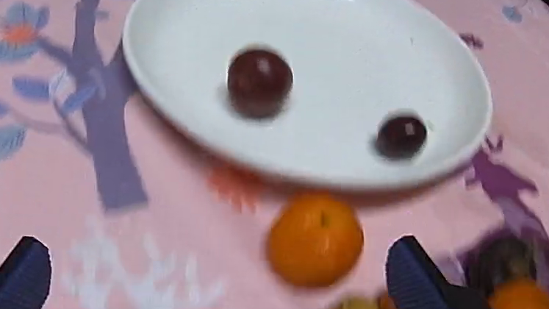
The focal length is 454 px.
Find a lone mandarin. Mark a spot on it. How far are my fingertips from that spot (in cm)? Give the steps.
Where the fingertips would meet: at (216, 239), depth ≈ 13.1 cm
Lone mandarin: at (314, 239), depth ≈ 18.8 cm
Forward = object depth - fingertip depth = 18.8 - 13.1 = 5.7 cm
Right of the fingertips ≈ 4.2 cm
Down from the fingertips ≈ 1.6 cm
Total distance = sqrt(forward^2 + right^2 + down^2) = sqrt(5.7^2 + 4.2^2 + 1.6^2) = 7.3 cm
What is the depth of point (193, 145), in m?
0.252
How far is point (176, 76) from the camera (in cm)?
29.2
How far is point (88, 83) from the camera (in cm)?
28.3
